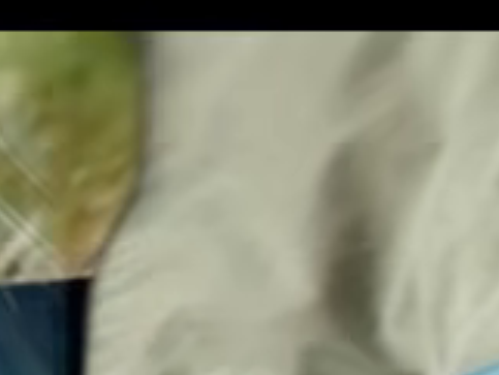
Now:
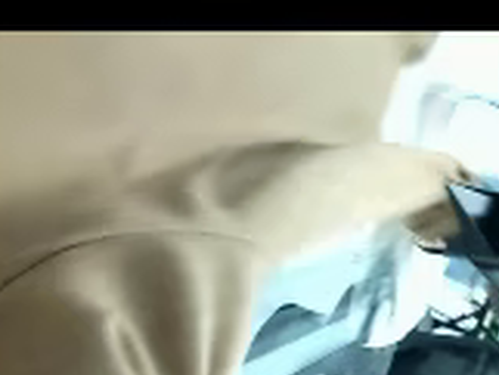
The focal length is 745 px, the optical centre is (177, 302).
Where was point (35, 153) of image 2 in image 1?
[462, 73]
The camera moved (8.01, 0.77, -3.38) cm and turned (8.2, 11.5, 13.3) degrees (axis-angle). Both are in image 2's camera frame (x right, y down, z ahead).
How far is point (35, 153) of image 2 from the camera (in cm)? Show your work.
Same point in image 1: (462, 73)
Lens distortion: small
Without the rotation = (462, 73) rotated by (-8.2, -11.5, -13.3) degrees = (252, 155)
Shift in x = 252 - 35 = 217 px
Pixels from centre = 252 - 177 = 75 px
Depth = (focal length · move right - pixels from centre · move ahead) / shift = (745 · 8.01 - 75 · (-3.38)) / 217 = (5967.45 - (-253.5)) / 217 = 6220.95 / 217 = 28.7 cm
